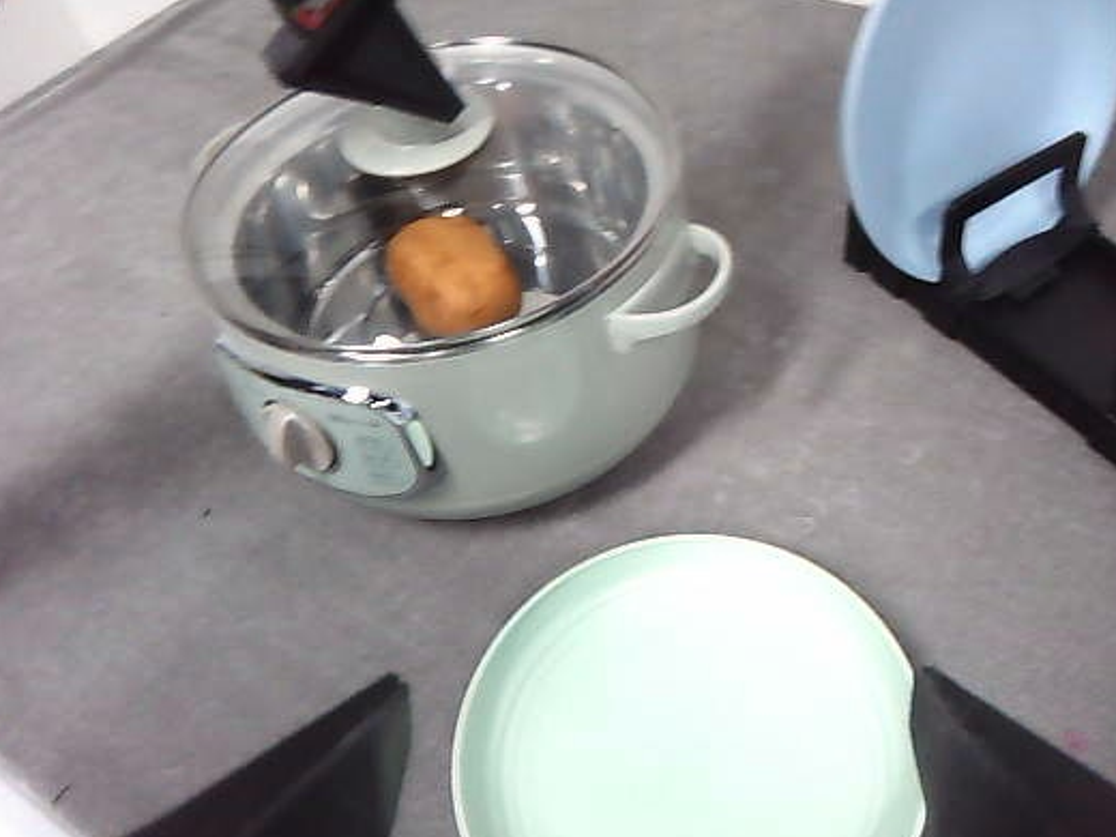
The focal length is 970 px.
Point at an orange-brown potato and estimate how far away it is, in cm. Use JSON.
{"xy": [453, 275], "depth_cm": 49.3}
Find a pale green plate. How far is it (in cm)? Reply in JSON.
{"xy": [687, 790], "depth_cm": 41.1}
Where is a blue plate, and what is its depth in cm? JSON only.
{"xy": [981, 56], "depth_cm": 54.3}
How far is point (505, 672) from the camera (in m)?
0.441
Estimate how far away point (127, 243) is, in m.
0.691
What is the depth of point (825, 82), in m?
0.741
